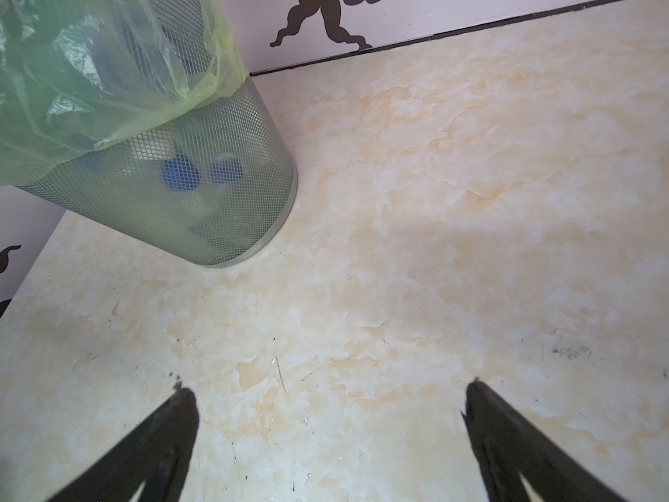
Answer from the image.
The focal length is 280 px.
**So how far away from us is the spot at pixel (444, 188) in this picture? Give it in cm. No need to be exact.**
32

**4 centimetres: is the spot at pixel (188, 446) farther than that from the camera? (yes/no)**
Yes

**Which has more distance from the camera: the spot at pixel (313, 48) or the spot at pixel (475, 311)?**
spot at pixel (313, 48)

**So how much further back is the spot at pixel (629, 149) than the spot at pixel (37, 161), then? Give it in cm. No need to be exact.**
11

